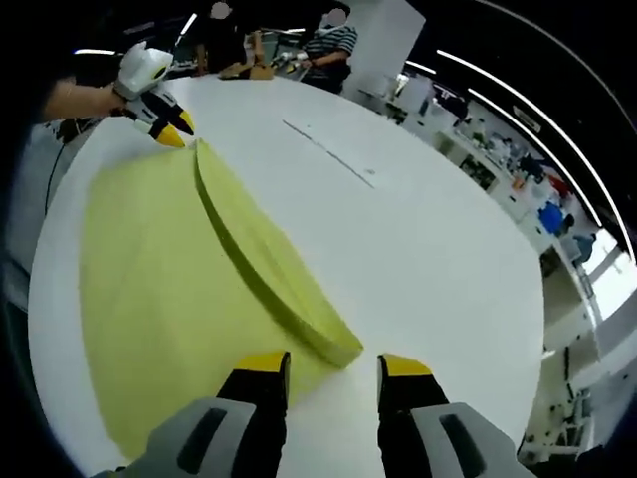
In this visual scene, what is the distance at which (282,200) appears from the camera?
0.236 metres

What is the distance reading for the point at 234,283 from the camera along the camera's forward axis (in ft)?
0.505

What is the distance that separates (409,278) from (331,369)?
0.133 m

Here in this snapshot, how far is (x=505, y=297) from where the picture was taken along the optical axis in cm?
26.6

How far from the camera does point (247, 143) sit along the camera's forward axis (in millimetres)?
305

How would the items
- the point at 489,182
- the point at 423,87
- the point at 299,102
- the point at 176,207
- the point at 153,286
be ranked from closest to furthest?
the point at 153,286
the point at 176,207
the point at 299,102
the point at 423,87
the point at 489,182

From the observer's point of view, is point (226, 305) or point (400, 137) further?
point (400, 137)

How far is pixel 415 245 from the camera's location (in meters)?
0.262

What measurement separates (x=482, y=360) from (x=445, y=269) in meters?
0.132

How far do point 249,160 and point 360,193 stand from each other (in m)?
0.172

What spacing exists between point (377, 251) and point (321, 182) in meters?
0.129

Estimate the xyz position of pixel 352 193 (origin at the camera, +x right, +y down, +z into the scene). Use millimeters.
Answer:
(33, -89, 290)

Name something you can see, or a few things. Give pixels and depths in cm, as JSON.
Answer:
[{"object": "table", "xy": [428, 250], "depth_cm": 26.4}, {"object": "garment", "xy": [159, 279], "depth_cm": 13.2}]

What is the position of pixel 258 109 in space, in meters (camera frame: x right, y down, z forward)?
(-0.195, -0.404, 0.450)

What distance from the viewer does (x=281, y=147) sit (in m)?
0.323

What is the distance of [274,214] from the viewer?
0.219 meters

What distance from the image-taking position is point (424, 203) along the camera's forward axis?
0.347m

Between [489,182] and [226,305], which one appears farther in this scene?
[489,182]
